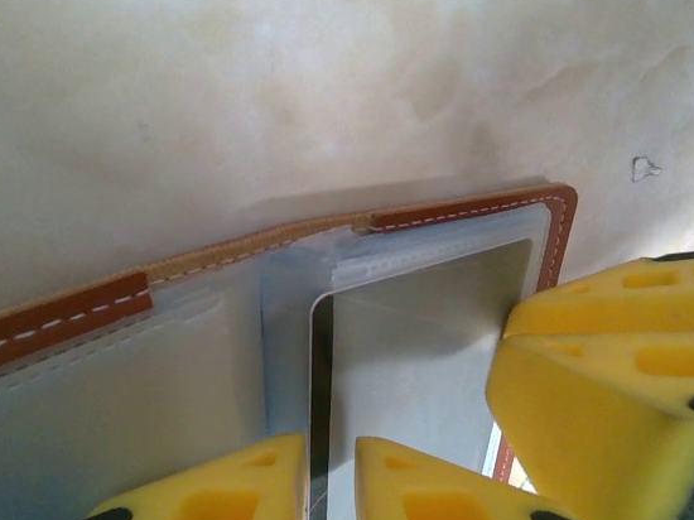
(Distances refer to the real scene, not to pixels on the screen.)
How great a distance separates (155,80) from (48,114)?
0.047ft

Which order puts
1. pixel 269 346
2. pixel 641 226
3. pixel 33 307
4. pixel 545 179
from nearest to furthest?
pixel 33 307, pixel 269 346, pixel 545 179, pixel 641 226

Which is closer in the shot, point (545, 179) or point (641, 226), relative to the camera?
point (545, 179)

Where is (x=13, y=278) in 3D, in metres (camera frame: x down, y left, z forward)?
(0.002, 0.046, 0.066)

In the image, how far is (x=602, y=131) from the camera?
0.407ft

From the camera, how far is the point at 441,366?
0.368 feet

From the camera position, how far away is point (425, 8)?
85mm

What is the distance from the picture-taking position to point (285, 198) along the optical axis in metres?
0.08

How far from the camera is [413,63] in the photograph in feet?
0.29

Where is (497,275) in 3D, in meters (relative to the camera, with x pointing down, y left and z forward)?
(0.004, -0.034, 0.114)

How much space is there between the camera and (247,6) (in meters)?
0.07

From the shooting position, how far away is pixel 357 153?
88mm

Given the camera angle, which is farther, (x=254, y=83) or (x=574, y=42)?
(x=574, y=42)

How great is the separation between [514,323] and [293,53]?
0.07 metres

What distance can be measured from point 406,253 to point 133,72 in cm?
5.4

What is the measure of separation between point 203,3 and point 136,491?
67 millimetres

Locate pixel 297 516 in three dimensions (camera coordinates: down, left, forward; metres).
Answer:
(0.040, 0.008, 0.075)

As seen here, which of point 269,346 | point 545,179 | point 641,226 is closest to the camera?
point 269,346

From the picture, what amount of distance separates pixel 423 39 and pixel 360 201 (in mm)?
30

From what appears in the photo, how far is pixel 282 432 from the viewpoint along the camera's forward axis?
95 mm

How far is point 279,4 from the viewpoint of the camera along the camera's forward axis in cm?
7.2

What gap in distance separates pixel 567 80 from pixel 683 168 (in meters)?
0.07
